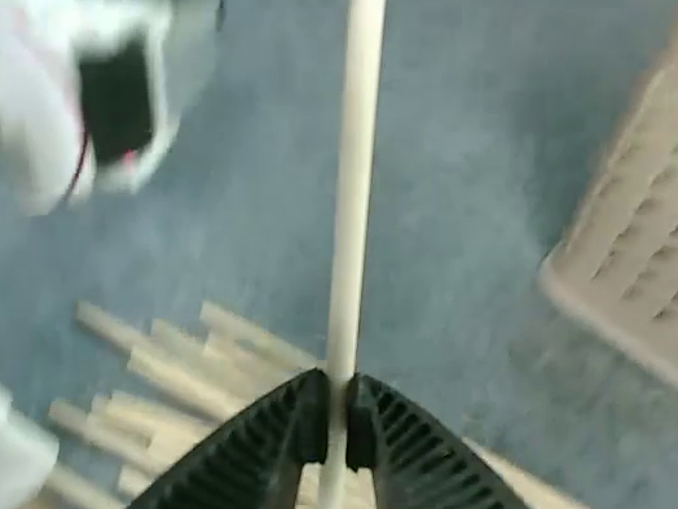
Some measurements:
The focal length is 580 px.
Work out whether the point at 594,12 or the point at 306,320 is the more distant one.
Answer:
The point at 594,12 is the farther one.
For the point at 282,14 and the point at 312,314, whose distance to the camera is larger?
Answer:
The point at 282,14 is further away.
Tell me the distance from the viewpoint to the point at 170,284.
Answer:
It's about 29.8 centimetres away.
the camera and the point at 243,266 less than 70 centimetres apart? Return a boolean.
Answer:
true
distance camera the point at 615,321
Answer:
26.7 centimetres, roughly.
